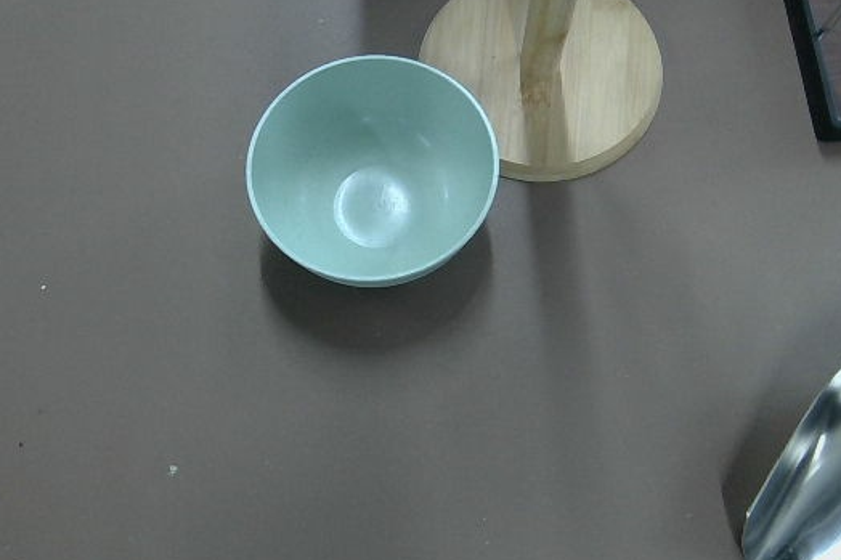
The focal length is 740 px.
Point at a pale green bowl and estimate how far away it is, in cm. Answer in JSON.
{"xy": [373, 164], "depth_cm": 44.1}
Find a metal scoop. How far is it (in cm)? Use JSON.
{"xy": [822, 520], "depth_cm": 36.0}
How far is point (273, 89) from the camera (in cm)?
47.4
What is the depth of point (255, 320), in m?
0.429
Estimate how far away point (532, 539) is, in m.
0.385
